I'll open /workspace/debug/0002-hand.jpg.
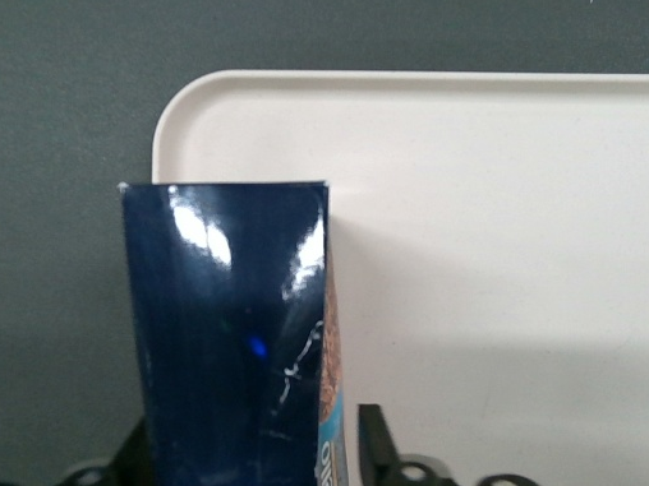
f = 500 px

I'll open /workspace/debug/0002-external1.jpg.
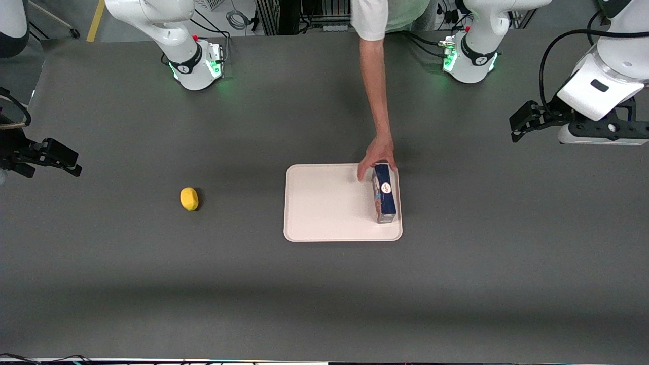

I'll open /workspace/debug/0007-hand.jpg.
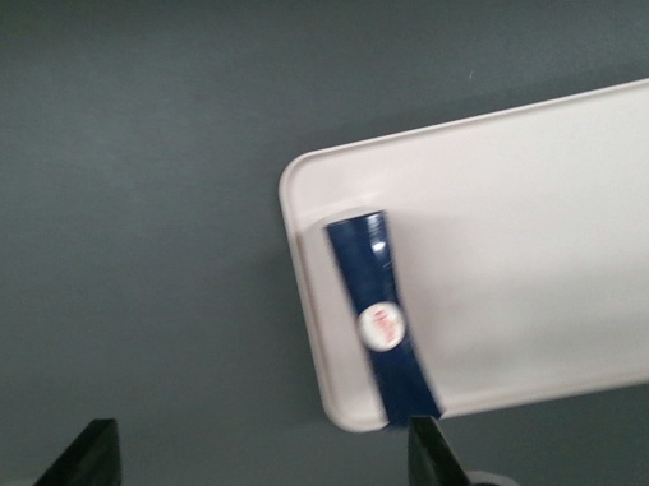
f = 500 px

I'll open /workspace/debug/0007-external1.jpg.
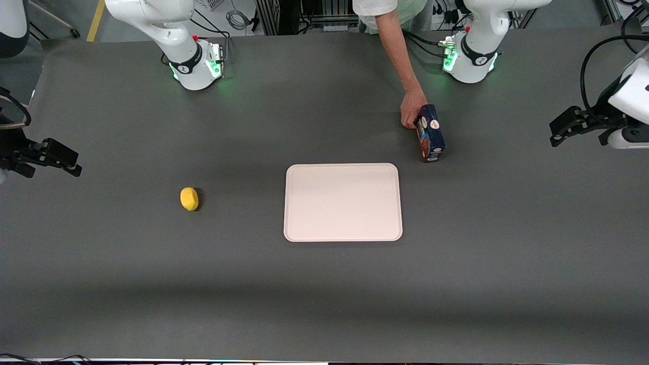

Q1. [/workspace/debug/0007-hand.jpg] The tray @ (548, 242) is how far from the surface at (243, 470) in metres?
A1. 0.348 meters

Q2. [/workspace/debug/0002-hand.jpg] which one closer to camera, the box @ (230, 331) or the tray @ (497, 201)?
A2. The box

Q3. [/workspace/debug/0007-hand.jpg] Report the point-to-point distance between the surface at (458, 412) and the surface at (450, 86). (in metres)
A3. 0.284 meters

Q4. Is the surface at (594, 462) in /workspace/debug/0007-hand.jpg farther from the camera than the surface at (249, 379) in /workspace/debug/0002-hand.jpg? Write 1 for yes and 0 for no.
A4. 1

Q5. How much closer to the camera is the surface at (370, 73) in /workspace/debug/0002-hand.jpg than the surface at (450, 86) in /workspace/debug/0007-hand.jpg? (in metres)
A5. 0.221 meters

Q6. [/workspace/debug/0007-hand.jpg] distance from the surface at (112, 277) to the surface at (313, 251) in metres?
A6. 0.181 meters

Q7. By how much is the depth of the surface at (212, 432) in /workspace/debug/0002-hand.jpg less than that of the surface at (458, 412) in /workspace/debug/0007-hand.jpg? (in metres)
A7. 0.330 meters

